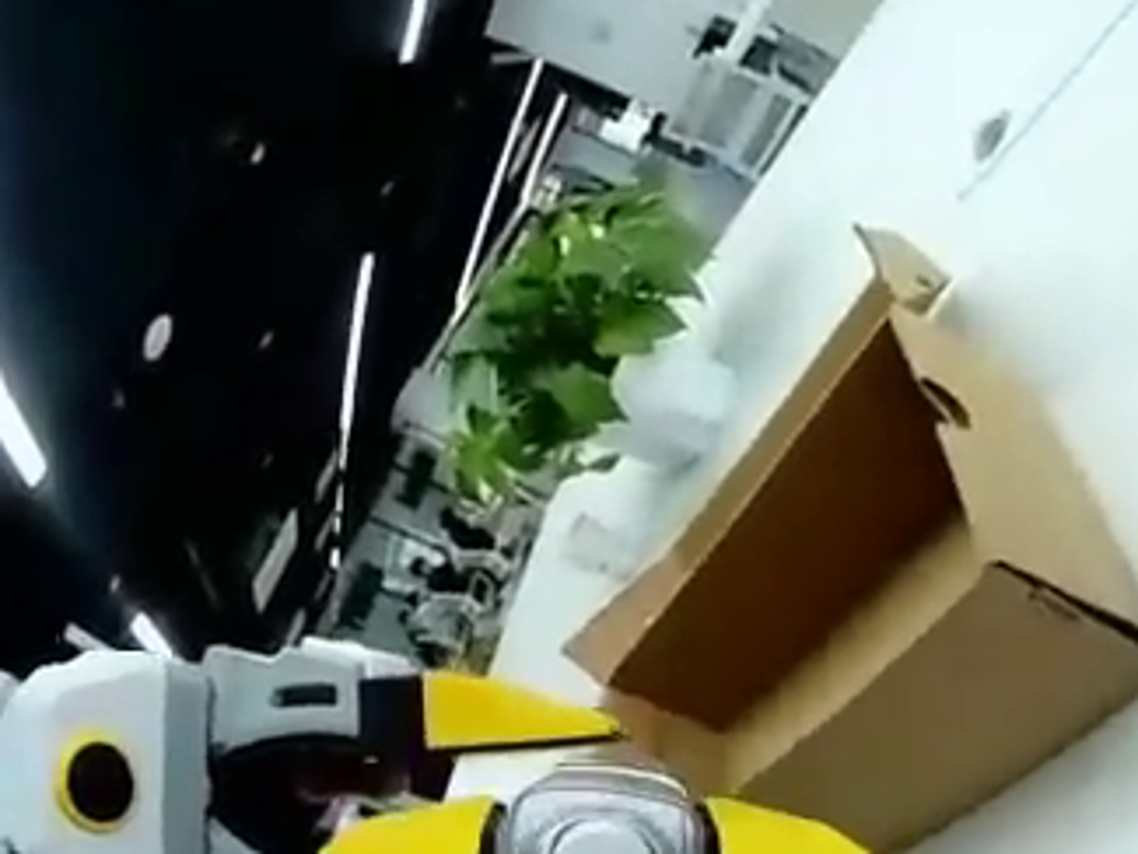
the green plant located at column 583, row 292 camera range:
716 millimeters.
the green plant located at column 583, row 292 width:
151 millimeters.
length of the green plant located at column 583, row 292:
383 millimeters.
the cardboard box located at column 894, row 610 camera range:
343 millimeters.
